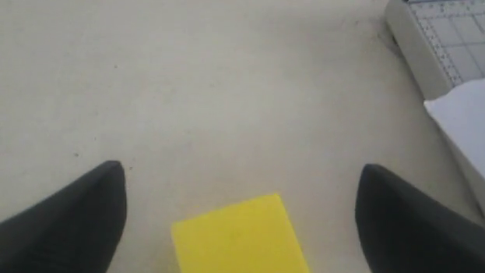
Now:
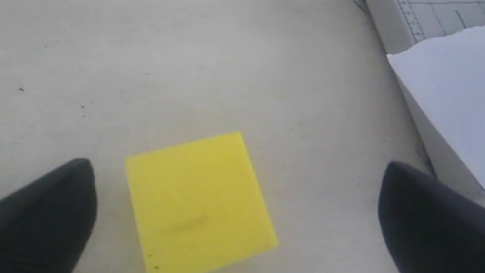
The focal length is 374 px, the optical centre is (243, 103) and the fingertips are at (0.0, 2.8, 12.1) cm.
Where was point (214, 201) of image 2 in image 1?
[256, 265]
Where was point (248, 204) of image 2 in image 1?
[290, 268]
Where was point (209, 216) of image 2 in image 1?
out of view
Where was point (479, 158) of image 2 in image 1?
out of view
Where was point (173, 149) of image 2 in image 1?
[215, 215]
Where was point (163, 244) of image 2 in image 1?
out of view
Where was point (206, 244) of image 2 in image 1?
out of view
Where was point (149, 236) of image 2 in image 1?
out of view
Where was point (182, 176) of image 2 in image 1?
[225, 241]
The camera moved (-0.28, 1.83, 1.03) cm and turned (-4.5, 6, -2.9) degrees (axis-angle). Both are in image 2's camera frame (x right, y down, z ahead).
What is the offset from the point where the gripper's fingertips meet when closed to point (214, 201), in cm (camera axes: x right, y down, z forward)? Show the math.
Same point in image 1: (256, 265)
Lens distortion: small
Corrected for the turn = (256, 265) rotated by (4.5, -6, 2.9) degrees = (210, 231)
Shift in y = 231 - 201 = 30 px
Pixels from centre = 231 - 103 = 128 px
Depth = (focal length * move down - pixels from centre * move ahead) / shift = (374 * 1.83 - 128 * 1.03) / 30 = (684.42 - 131.84) / 30 = 552.58 / 30 = 18.4 cm
Right of the camera = (x - centre x) * depth / focal length = (214 - 243) * 18.4 / 374 = -1.4 cm
Down from the camera = (y - centre y) * depth / focal length = (201 - 103) * 18.4 / 374 = 4.8 cm
Offset = (right, down, depth) - fingertips = (-1.4, 4.8, 18.4) - (0.0, 2.8, 12.1) = (-1.4, 2.0, 6.3) cm
Between the fingers? no
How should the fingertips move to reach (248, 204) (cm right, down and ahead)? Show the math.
Same point in image 1: (290, 268)
Lens distortion: small
Corrected for the turn = (290, 268) rotated by (4.5, -6, 2.9) degrees = (242, 234)
Shift in y = 234 - 204 = 30 px
Pixels from centre = 234 - 103 = 131 px
Depth = (focal length * move down - pixels from centre * move ahead) / shift = (374 * 1.83 - 131 * 1.03) / 30 = (684.42 - 134.93) / 30 = 549.49 / 30 = 18.3 cm
Right of the camera = (x - centre x) * depth / focal length = (248 - 243) * 18.3 / 374 = 0.2 cm
Down from the camera = (y - centre y) * depth / focal length = (204 - 103) * 18.3 / 374 = 4.9 cm
Offset = (right, down, depth) - fingertips = (0.2, 4.9, 18.3) - (0.0, 2.8, 12.1) = (0.2, 2.1, 6.2) cm
Between the fingers? no
